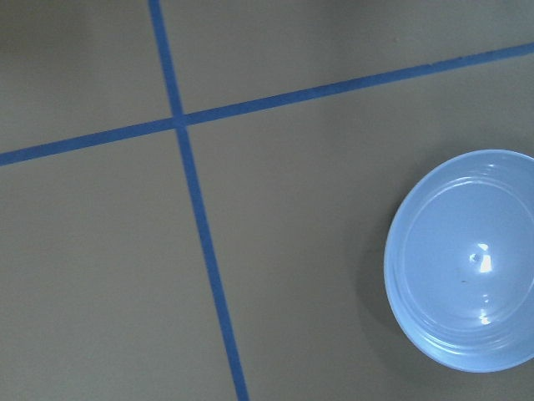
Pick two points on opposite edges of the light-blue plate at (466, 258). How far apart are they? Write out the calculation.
True size ≈ 18.6 cm
Edges: (458, 155), (458, 369)
Apparent size = 369 − 155 = 214 px
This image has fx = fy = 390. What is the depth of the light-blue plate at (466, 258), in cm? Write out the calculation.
Distance from the camera = focal length × true size / apparent size = 390 × 18.6 / 214 = 33.9 cm
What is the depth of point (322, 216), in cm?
34.9
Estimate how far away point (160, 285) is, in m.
0.33
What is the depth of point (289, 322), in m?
0.35
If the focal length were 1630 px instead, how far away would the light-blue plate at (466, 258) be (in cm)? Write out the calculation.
Distance from the camera = focal length × true size / apparent size = 1630 × 18.6 / 214 = 141.7 cm
